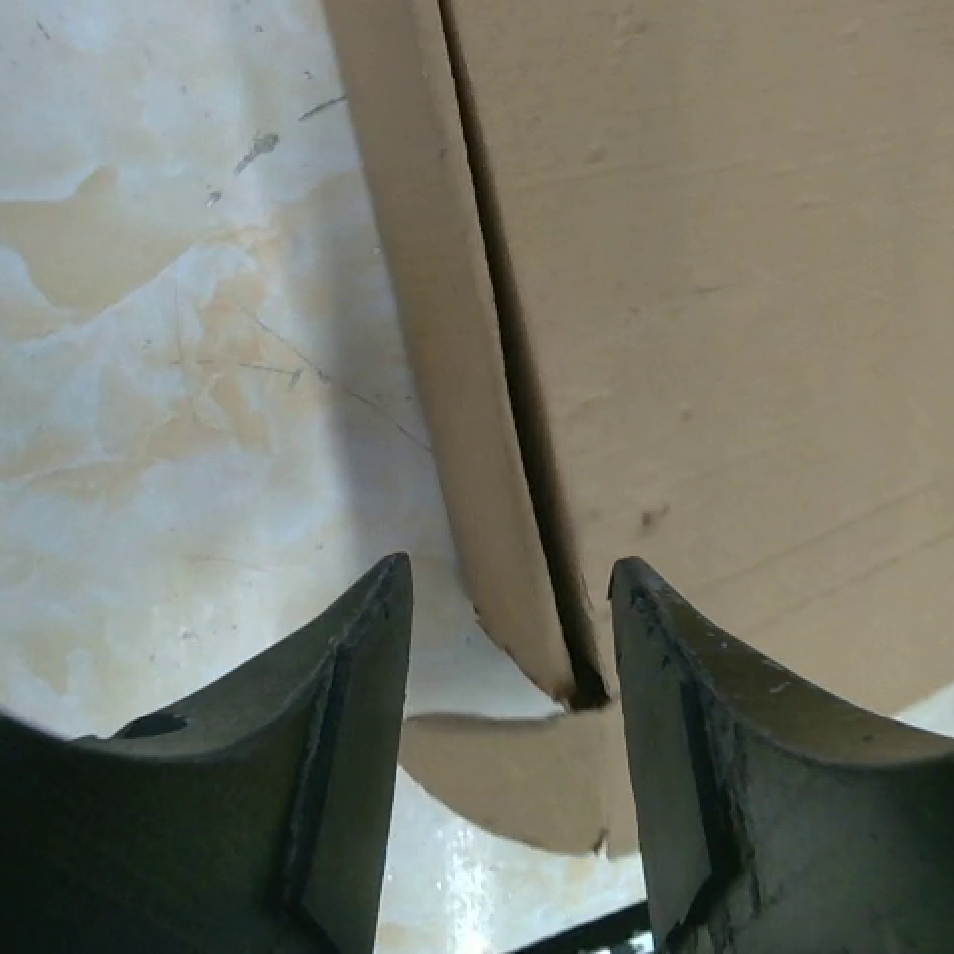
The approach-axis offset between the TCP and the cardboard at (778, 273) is 0.07 metres.
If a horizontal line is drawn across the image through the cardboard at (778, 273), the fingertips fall below it.
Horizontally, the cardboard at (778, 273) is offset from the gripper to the right.
